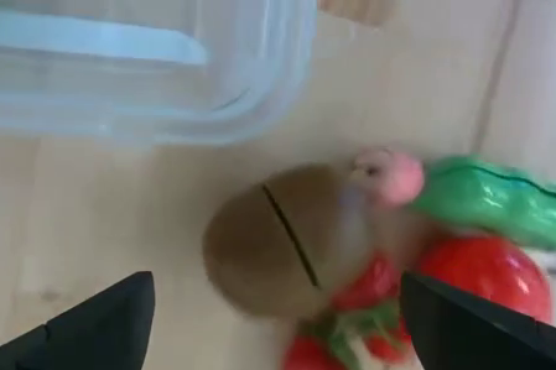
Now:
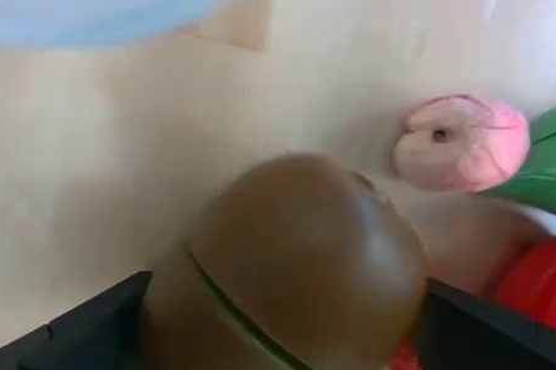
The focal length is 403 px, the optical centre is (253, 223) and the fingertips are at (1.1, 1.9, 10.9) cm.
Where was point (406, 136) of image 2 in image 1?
[354, 171]
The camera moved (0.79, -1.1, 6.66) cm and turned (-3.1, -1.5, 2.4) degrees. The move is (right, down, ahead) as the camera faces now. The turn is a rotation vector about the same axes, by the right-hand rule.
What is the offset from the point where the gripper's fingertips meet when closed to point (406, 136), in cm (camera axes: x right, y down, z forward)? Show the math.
Match in image 1: (354, 171)
Lens distortion: small
Corrected for the turn = (354, 171) rotated by (3.1, 1.5, -2.4) degrees = (363, 144)
Disparity in x = 363 - 406 = -43 px
Pixels from centre = 363 - 253 = 110 px
Depth = (focal length · move right - pixels from centre · move ahead) / disparity = (403 · 0.79 - 110 · 6.66) / (-43) = (318.37 - 732.6) / (-43) = -414.23 / (-43) = 9.6 cm
Right of the camera = (x - centre x) · depth / focal length = (406 - 253) · 9.6 / 403 = 3.6 cm
Down from the camera = (y - centre y) · depth / focal length = (136 - 223) · 9.6 / 403 = -2.1 cm
Offset = (right, down, depth) - fingertips = (3.6, -2.1, 9.6) - (1.1, 1.9, 10.9) = (2.5, -4.0, -1.3) cm
Between the fingers? no
